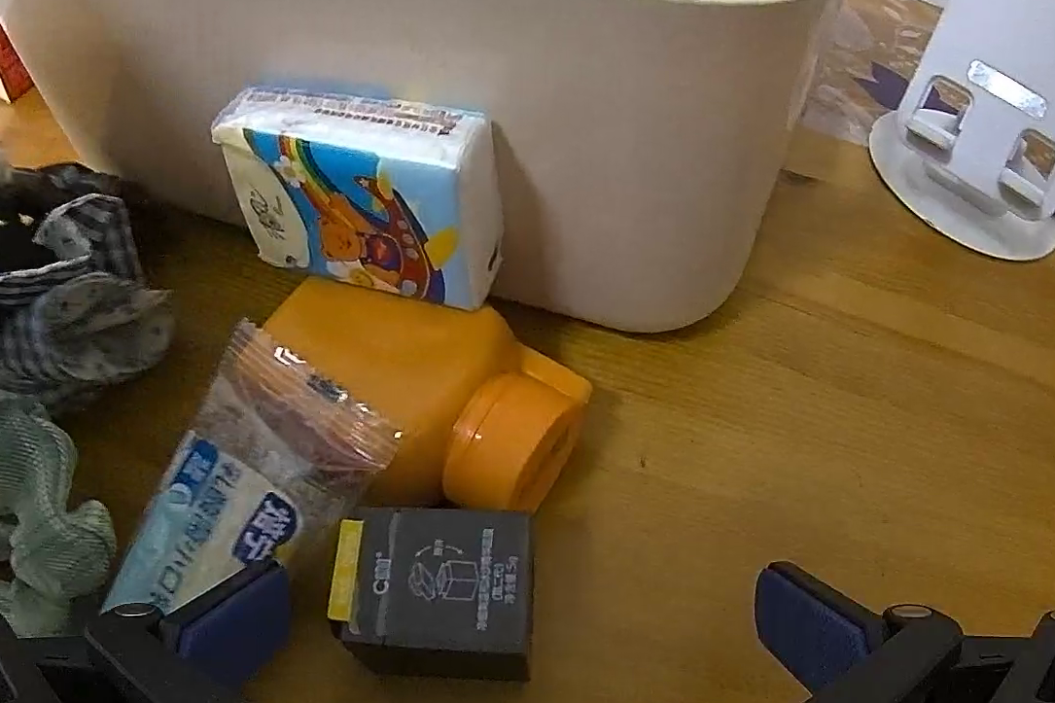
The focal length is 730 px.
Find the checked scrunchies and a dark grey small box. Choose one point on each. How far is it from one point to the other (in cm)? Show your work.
Checked scrunchies: pixel (24, 311), depth ≈ 15.9 cm
Dark grey small box: pixel (442, 593), depth ≈ 14.8 cm
Gap across the image ≈ 13.4 cm
Depth gap = 15.9 − 14.8 = 1.1 cm
Total distance = √(gap across the image² + depth gap²) = √(13.4² + 1.1²) = 13.4 cm
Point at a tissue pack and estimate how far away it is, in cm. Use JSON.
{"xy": [365, 194], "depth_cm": 15.1}
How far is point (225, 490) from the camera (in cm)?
15.4
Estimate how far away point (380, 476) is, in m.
0.159
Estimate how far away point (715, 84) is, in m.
0.129
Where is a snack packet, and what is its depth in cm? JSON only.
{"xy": [248, 476], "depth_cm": 15.5}
